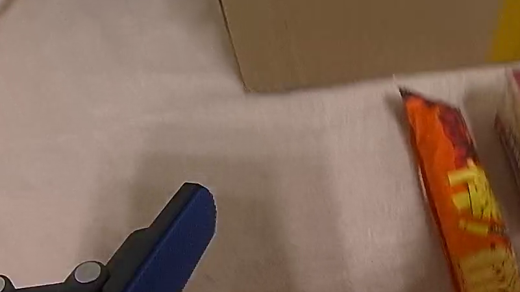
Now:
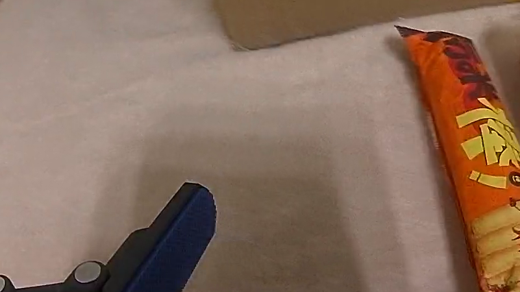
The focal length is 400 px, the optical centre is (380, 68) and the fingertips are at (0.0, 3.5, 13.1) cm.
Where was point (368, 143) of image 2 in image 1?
[365, 187]
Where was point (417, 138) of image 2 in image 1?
[408, 187]
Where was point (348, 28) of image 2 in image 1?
[348, 81]
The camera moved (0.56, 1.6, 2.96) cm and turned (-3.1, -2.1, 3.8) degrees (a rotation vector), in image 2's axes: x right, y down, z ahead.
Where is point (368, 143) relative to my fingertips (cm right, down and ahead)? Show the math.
Same point in image 1: (365, 187)
Lens distortion: too large to triangulate
Depth by eye ≈ 14.5 cm
Right of the camera = (x - centre x) · depth / focal length = (368 - 380) · 14.5 / 400 = -0.4 cm
Down from the camera = (y - centre y) · depth / focal length = (143 - 68) · 14.5 / 400 = 2.7 cm
Offset = (right, down, depth) - fingertips = (-0.4, 2.7, 14.5) - (0.0, 3.5, 13.1) = (-0.4, -0.8, 1.4) cm
If I closed now, would that point be between the fingertips? no
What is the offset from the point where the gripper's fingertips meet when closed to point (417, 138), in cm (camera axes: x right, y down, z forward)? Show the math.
Same point in image 1: (408, 187)
Lens distortion: too large to triangulate
Depth by eye ≈ 14.5 cm
Right of the camera = (x - centre x) · depth / focal length = (417 - 380) · 14.5 / 400 = 1.3 cm
Down from the camera = (y - centre y) · depth / focal length = (138 - 68) · 14.5 / 400 = 2.5 cm
Offset = (right, down, depth) - fingertips = (1.3, 2.5, 14.5) - (0.0, 3.5, 13.1) = (1.3, -1.0, 1.4) cm
If I closed now, would that point be between the fingertips? no
